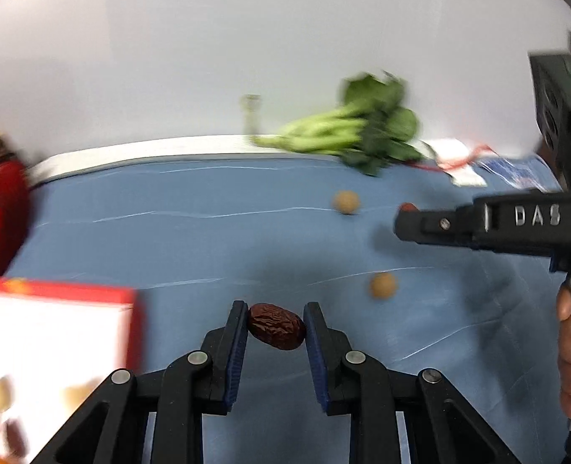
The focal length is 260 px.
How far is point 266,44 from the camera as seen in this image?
24.3 centimetres

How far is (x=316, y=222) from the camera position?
0.23 m

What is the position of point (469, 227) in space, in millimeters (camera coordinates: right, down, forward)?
(85, -3, 97)

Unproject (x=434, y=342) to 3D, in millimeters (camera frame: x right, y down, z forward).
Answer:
(119, 85, 165)

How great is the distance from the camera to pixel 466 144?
1.172 ft

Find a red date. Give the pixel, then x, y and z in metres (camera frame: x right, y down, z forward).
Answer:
(276, 332), at (-0.004, 0.046, 0.113)

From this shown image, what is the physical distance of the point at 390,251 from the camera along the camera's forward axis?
22.1 centimetres

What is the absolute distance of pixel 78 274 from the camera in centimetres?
17.6

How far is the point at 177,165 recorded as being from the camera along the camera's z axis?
0.27 meters

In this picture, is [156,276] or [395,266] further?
[395,266]

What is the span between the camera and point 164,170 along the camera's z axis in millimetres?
266

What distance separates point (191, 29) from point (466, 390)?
43.8 centimetres

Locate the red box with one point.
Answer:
[49,295]

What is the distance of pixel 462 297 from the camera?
0.19 m

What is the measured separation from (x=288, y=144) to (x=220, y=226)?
14.2 centimetres

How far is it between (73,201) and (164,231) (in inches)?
5.75

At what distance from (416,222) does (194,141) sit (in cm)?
27.7

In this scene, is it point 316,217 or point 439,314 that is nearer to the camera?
point 439,314

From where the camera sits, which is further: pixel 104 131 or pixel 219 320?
pixel 104 131
